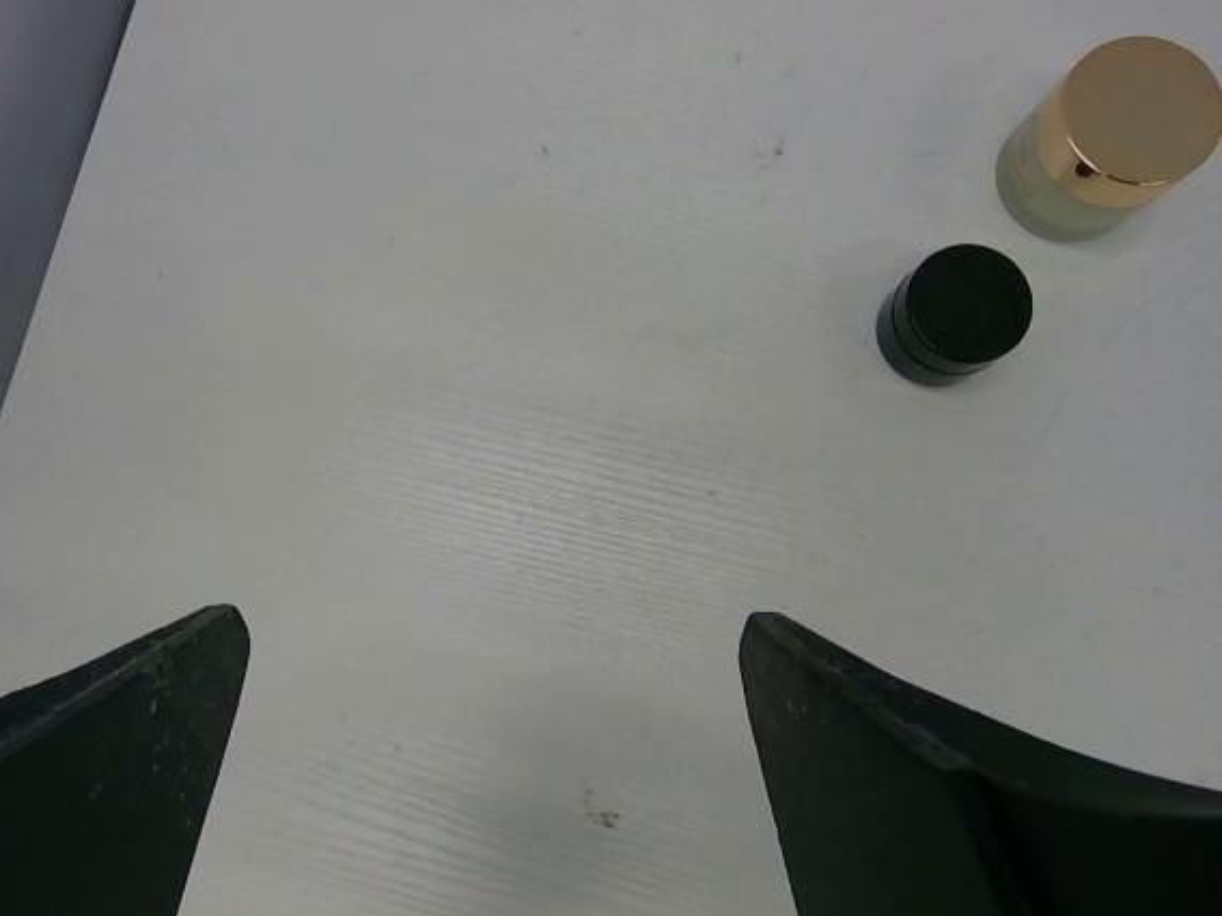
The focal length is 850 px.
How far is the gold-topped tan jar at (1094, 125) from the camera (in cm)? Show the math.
Physical size: about 5.1 cm
Opposite edges: (1057, 88), (1162, 193)
Size in pixels = sqrt((1162 - 1057)^2 + (193 - 88)^2) = 148 px
Distance = focal length * physical size / size in pixels = 850 * 5.1 / 148 = 29.3 cm
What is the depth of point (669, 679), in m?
0.319
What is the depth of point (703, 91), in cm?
34.4
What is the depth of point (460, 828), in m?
0.318
